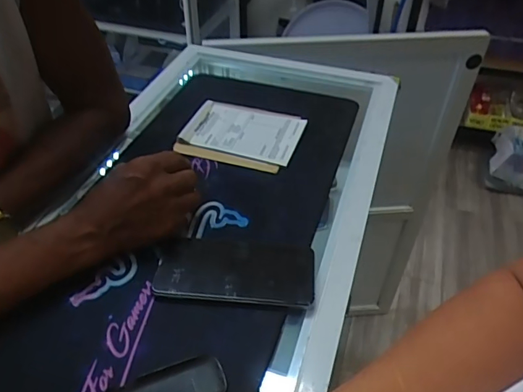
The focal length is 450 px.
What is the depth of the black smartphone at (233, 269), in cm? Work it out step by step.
Edge pixels: (158, 265), (314, 278)
Real size across the line of sight ≈ 17.2 cm
Size in the image = √((314 − 158)² + (278 − 265)²) = 157 px
Depth = focal length × real size ÷ size in the image = 450 × 17.2 ÷ 157 = 49.3 cm
